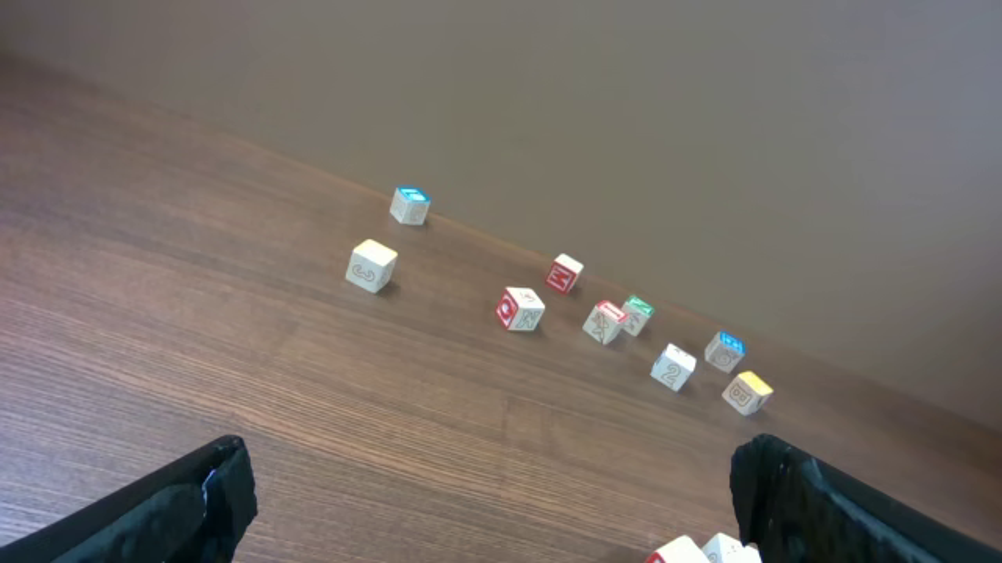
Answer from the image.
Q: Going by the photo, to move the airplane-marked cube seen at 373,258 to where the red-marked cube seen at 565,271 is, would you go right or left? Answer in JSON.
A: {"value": "right"}
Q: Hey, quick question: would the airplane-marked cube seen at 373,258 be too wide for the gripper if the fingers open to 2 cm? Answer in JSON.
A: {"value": true}
